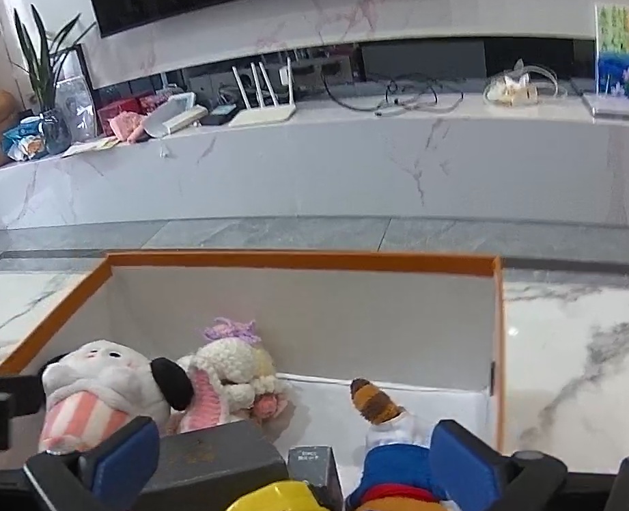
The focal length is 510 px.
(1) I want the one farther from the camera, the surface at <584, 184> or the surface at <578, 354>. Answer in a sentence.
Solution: Of the pair the surface at <584, 184> and the surface at <578, 354>, the one farther out is the surface at <584, 184>.
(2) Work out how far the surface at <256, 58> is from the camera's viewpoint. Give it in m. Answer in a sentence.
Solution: The range from the camera to the surface at <256, 58> is 1.60 m.
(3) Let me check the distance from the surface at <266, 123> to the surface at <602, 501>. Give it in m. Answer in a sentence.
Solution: In the real scene, the surface at <266, 123> and the surface at <602, 501> are separated by 1.47 m, point to point.
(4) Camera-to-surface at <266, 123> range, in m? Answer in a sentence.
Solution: The z-distance from the camera to the surface at <266, 123> is 1.47 m.
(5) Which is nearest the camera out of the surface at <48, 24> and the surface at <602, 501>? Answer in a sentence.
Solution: Between the surface at <48, 24> and the surface at <602, 501>, the lens is nearest to the surface at <602, 501>.
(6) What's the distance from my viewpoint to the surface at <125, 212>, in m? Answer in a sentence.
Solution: The range from the camera to the surface at <125, 212> is 1.80 m.
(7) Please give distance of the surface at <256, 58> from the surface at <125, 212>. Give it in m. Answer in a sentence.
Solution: The surface at <125, 212> lies at a distance from the surface at <256, 58> of about 0.73 m.
